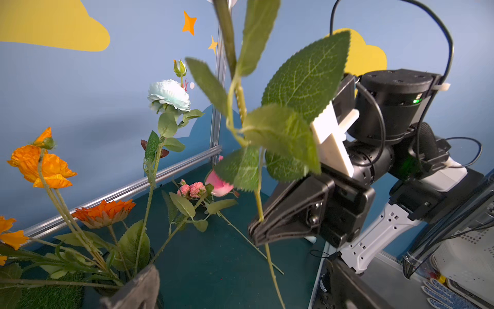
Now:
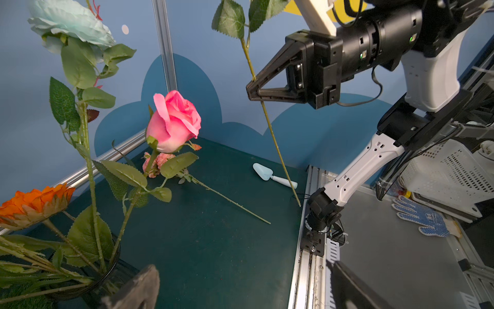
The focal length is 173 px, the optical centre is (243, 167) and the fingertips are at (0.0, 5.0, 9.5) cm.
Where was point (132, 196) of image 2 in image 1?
[178, 222]
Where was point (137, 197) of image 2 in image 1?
[183, 223]
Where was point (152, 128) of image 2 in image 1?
[212, 179]
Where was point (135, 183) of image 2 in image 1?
[186, 213]
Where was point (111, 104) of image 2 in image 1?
[180, 150]
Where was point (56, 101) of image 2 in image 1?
[149, 144]
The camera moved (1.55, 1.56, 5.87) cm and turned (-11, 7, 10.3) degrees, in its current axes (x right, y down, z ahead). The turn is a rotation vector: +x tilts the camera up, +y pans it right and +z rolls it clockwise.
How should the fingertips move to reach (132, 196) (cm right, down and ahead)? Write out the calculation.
In image 1: (178, 222)
Lens distortion: small
Without the rotation = (178, 222) rotated by (11, -7, -10.3) degrees = (165, 202)
Shift in x = 165 - 132 = 33 px
Pixels from centre = 165 - 243 = -78 px
Depth = (focal length * move right - pixels from centre * move ahead) / shift = (173 * 1.55 - (-78) * 5.87) / 33 = (268.15 - (-457.86)) / 33 = 726.01 / 33 = 22.0 cm
Right of the camera ~ -14.1 cm
Down from the camera ~ 3.5 cm
From the fingertips = (right, down, depth) - fingertips = (-14.1, 3.5, 22.0) - (0.0, 5.0, 9.5) = (-14.1, -1.5, 12.5) cm
Between the fingers? no
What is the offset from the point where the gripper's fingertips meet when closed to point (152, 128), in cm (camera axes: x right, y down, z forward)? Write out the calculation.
In image 1: (212, 179)
Lens distortion: small
Without the rotation = (212, 179) rotated by (11, -7, -10.3) degrees = (189, 153)
Shift in x = 189 - 152 = 37 px
Pixels from centre = 189 - 243 = -54 px
Depth = (focal length * move right - pixels from centre * move ahead) / shift = (173 * 1.55 - (-54) * 5.87) / 37 = (268.15 - (-316.98)) / 37 = 585.13 / 37 = 15.8 cm
Right of the camera ~ -8.4 cm
Down from the camera ~ -3.3 cm
From the fingertips = (right, down, depth) - fingertips = (-8.4, -3.3, 15.8) - (0.0, 5.0, 9.5) = (-8.4, -8.3, 6.3) cm
Between the fingers? no
